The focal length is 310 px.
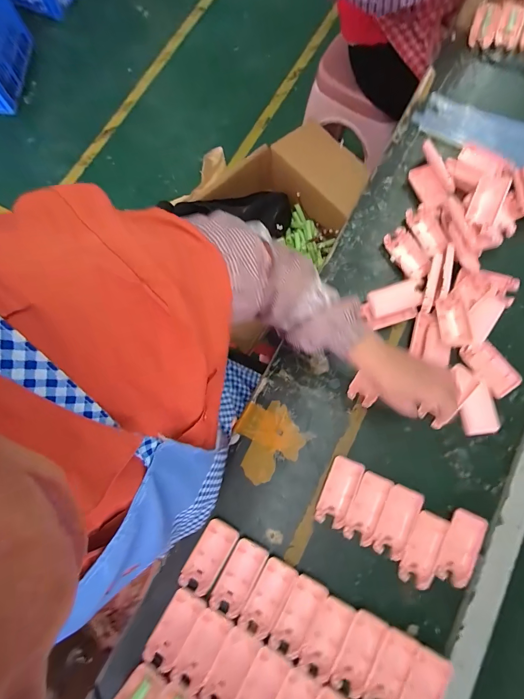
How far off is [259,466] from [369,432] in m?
0.178

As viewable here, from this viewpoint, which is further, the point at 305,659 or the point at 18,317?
the point at 305,659

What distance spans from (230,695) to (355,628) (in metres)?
0.185

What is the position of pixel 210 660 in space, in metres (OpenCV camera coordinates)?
(-0.067, 0.417, 0.383)

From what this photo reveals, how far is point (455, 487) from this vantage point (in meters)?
0.424

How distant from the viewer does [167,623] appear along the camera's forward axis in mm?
401

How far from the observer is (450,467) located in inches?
17.18

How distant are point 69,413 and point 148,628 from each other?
0.414 metres

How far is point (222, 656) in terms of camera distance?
0.384 m

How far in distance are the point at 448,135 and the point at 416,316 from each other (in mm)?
395

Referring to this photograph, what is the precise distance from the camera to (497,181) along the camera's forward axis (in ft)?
1.689

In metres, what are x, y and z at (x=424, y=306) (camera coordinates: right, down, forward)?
(0.256, -0.063, 0.477)

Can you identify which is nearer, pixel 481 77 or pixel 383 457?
pixel 383 457

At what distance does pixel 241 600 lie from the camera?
1.333 feet

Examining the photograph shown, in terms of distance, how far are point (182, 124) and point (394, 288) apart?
6.431 feet

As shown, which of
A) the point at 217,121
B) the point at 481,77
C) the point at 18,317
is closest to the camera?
the point at 18,317

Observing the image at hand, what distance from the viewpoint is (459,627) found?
0.370 m

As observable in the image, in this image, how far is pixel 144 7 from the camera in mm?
2043

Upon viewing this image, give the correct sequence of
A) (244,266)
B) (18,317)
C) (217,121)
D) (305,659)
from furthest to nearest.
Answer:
(217,121)
(305,659)
(244,266)
(18,317)

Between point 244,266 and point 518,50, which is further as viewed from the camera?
point 518,50

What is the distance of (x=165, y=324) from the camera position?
21.1 cm

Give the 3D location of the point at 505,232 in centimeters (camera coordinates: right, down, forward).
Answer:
(40.8, -19.1, 51.4)

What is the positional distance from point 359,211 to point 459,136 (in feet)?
0.842
